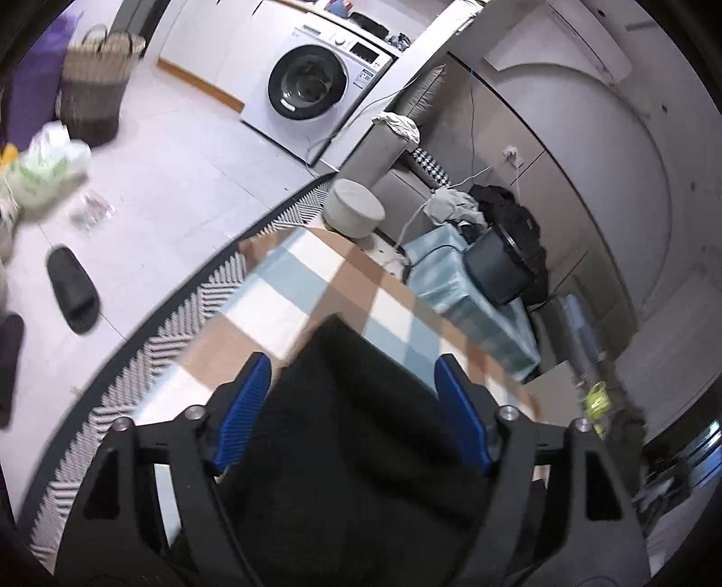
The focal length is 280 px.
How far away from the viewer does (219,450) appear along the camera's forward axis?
61 mm

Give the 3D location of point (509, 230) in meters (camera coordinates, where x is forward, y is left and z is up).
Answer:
(1.942, -1.261, 0.455)

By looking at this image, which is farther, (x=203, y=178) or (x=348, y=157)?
(x=348, y=157)

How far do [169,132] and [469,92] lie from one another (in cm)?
253.0

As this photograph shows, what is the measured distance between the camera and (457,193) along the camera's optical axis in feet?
5.973

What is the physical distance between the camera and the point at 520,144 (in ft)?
6.923

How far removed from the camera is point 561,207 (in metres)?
2.302

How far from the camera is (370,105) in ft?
6.209

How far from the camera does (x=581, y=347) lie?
228.1 cm

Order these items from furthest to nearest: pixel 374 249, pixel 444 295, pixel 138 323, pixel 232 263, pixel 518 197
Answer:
pixel 518 197
pixel 374 249
pixel 444 295
pixel 232 263
pixel 138 323

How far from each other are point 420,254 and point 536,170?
1790 millimetres

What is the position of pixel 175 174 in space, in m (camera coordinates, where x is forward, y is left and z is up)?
(1.173, 0.930, 0.591)

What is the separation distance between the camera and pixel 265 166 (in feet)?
5.807

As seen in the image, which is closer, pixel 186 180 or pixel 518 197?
pixel 186 180

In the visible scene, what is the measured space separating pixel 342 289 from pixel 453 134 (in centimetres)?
252.3

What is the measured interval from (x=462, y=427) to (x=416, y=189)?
6.423 ft

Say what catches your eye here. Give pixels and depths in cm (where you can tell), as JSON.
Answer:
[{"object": "washing machine", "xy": [312, 86], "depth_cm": 182.1}, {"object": "white round stool", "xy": [354, 209], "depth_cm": 157.3}, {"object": "black slipper", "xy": [72, 289]}, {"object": "black garment", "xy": [356, 451]}, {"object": "blue checked cover", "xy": [474, 294], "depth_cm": 122.6}, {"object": "woven basket", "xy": [94, 86]}]

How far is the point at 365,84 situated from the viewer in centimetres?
172.9
